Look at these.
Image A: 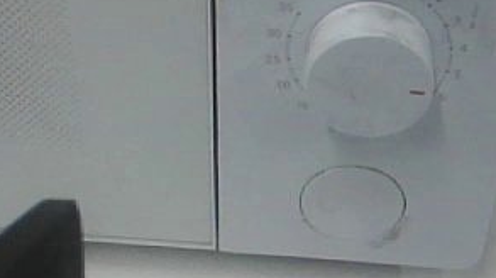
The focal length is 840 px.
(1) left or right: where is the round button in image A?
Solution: Right
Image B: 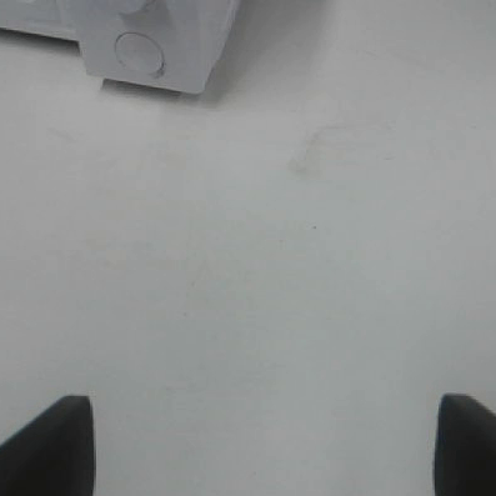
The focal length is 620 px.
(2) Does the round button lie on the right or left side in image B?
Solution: Left
